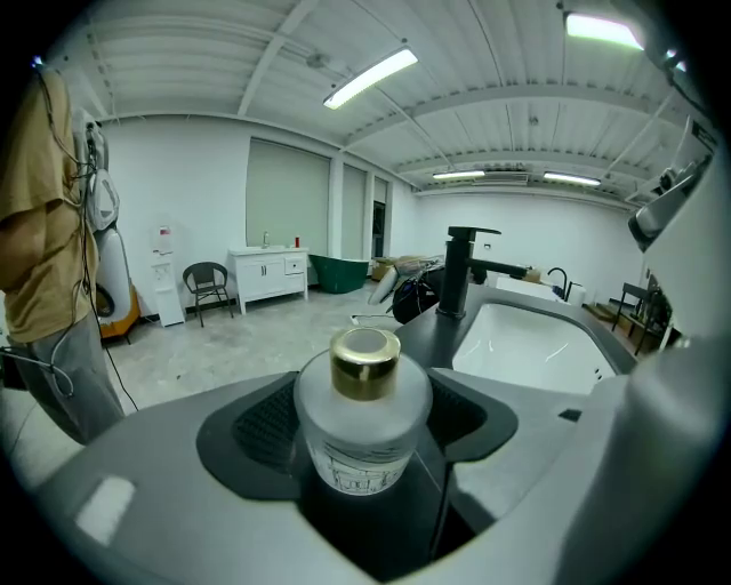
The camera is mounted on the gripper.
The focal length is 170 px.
Operator: What distance is there between pixel column 328, row 270 and pixel column 340, row 139, in meters?
Robot: ~2.42 m
Operator: Compute the depth of pixel column 238, row 227 in camera coordinates. Answer in meters.
Robot: ~2.00 m
Operator: the depth at pixel column 328, row 270, in meters?
Robot: ~2.74 m
Operator: Find the distance between pixel column 364, row 161 and the camera. Answer in meters.
Robot: ~3.33 m
Operator: Tell me how far into the scene pixel column 275, row 328 sits, measured from the camera. Answer in meters.
Robot: ~1.69 m
Operator: quick check: pixel column 369, row 182 or pixel column 340, row 139 closer to cam?
Robot: pixel column 340, row 139
Operator: Less than 2 m from the camera: is that where pixel column 314, row 251 is? Yes or no?
Robot: no
Operator: What's the straight distance from pixel column 238, row 227 over to pixel column 275, row 328, in meters?
Robot: ~1.55 m
